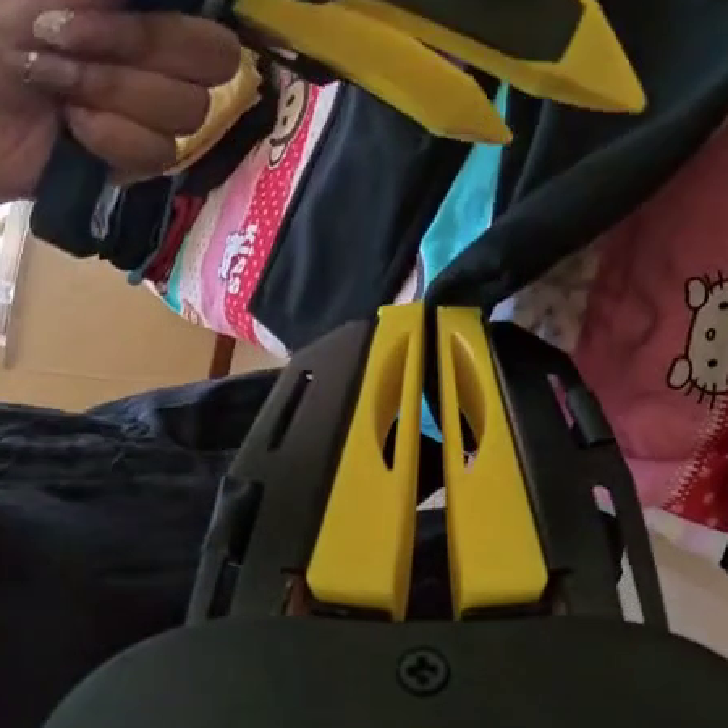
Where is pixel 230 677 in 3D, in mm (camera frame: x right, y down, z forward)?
(-17, 39, 49)

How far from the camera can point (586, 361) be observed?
281 millimetres

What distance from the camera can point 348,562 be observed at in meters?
0.066

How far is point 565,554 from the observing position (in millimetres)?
63

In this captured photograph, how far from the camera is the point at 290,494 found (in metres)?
0.075

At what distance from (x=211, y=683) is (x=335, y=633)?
17 mm

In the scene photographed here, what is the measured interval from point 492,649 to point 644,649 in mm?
20

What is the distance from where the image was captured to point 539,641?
48mm

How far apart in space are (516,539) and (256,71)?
2.430 feet

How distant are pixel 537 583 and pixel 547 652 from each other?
0.046 ft

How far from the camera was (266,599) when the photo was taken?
6.3 centimetres

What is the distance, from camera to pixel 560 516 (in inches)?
2.65

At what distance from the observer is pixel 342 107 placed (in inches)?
17.36

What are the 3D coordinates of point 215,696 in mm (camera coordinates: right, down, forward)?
(-19, 41, 47)

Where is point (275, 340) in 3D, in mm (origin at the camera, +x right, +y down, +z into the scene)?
(-102, -26, 520)

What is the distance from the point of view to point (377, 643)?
2.00 inches
